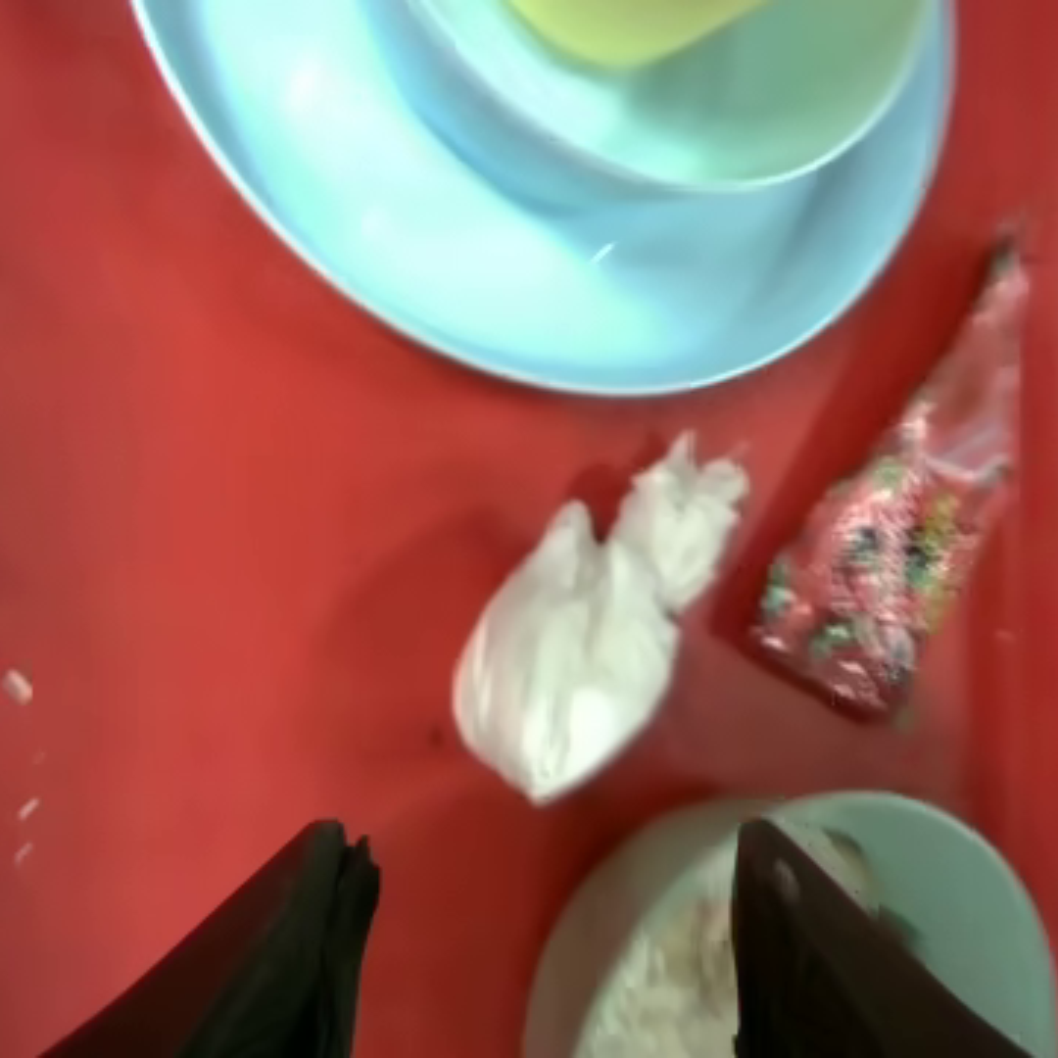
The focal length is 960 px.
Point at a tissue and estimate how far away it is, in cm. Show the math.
Pixel: (580, 636)
Opposite edges: (529, 553), (675, 662)
Apparent size = sqrt((675 - 529)**2 + (662 - 553)**2) = 182 px
True size ~ 3.6 cm
Distance from the camera = focal length * true size / apparent size = 960 * 3.6 / 182 = 19.0 cm
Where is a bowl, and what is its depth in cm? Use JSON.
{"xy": [977, 900], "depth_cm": 19.5}
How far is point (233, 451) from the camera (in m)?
0.185
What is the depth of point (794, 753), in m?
0.237
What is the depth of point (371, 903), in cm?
19.4
